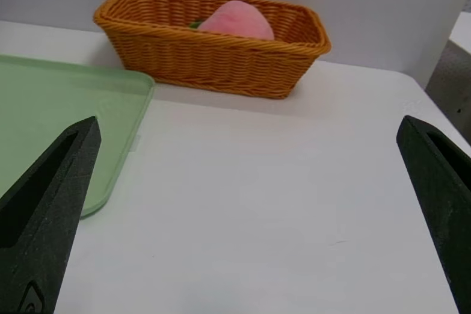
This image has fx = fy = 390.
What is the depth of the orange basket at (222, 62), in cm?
45.5
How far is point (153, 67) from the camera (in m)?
0.513
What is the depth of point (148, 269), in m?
0.282
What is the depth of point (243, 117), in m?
0.479
